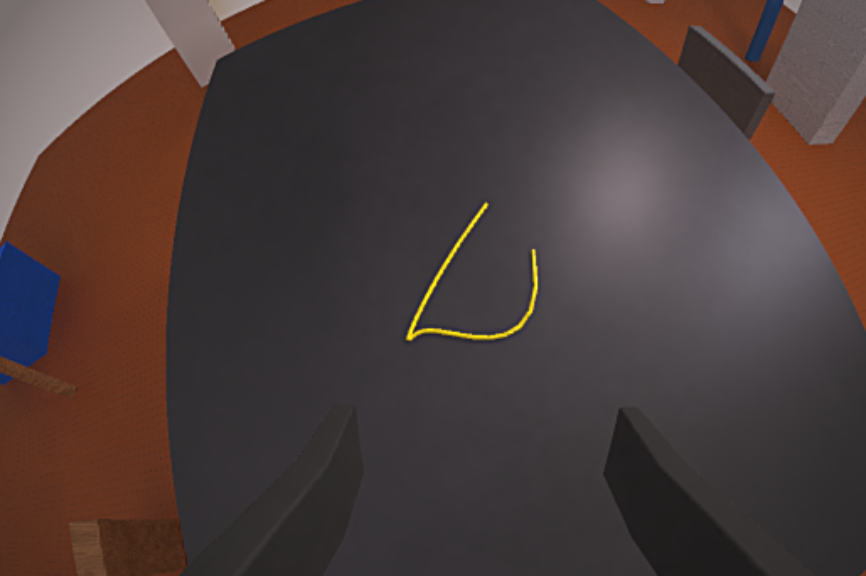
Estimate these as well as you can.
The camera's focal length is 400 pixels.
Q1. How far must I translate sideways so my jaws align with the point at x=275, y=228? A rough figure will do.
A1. About 209 millimeters to the left.

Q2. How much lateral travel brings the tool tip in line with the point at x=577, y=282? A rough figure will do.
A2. I'd say 96 millimeters to the right.

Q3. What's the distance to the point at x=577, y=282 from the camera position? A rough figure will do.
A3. Depth: 337 millimeters.

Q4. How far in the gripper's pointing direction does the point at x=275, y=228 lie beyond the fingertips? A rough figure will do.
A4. About 327 millimeters along the axis.

